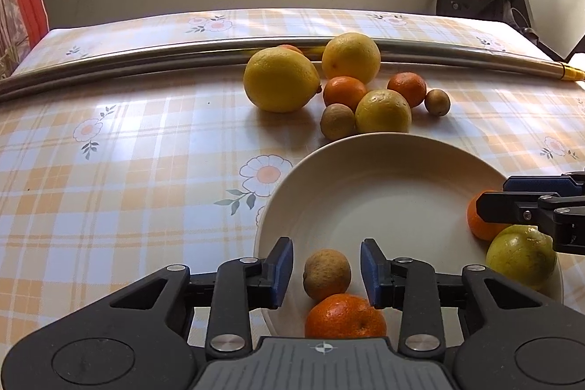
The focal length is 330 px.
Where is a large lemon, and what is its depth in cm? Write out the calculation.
Position in the image: (280, 79)
Edges: (243, 79), (320, 79)
Span in pixels = 320 − 243 = 77 px
Physical span ≈ 6.4 cm
Distance = focal length × physical span / span in pixels = 330 × 6.4 / 77 = 27.4 cm
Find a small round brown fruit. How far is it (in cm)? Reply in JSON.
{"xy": [437, 103], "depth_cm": 29.8}
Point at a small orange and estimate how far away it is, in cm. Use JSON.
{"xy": [344, 316], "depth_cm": 13.7}
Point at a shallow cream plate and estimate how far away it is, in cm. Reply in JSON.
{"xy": [403, 190], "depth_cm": 23.8}
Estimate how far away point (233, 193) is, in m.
0.223
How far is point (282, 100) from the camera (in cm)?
26.3
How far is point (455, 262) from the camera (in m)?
0.201
